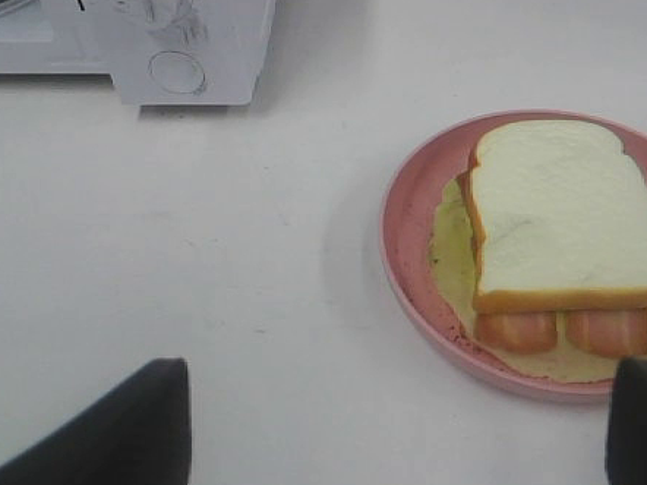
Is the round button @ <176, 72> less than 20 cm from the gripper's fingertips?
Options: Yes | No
No
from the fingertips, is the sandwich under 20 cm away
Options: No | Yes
No
